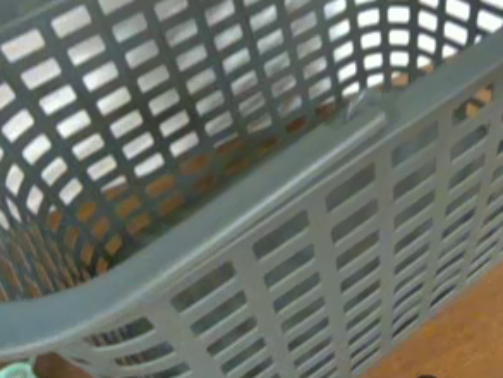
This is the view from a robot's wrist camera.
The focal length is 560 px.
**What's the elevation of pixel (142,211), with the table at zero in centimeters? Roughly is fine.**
9

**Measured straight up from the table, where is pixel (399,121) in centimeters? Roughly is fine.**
27

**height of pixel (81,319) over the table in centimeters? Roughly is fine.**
27

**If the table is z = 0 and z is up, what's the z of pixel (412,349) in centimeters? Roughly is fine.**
0

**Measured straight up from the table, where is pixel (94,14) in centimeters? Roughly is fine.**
25

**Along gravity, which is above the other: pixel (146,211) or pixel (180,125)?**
pixel (180,125)

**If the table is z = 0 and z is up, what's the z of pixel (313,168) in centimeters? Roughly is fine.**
27

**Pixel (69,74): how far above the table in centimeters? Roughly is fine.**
22

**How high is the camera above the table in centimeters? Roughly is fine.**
40

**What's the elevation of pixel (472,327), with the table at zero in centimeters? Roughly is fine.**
0

